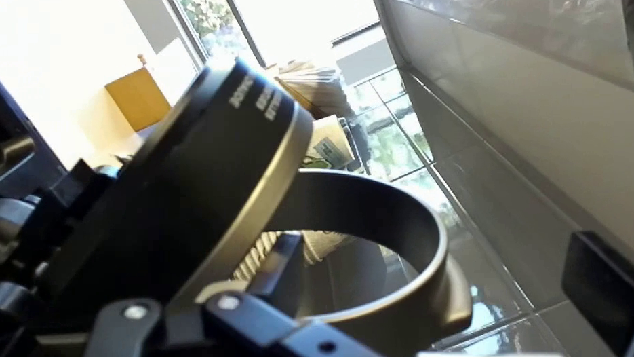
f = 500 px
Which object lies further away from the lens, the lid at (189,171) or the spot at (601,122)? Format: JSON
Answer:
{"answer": "spot at (601,122)"}
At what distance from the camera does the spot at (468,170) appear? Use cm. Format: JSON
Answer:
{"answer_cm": 81.8}
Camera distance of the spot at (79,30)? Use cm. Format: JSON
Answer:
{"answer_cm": 101.9}
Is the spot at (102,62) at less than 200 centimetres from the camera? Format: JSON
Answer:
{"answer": true}
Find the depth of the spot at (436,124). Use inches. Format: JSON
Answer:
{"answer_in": 40.8}
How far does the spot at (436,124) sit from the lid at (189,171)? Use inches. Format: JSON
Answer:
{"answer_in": 37.4}
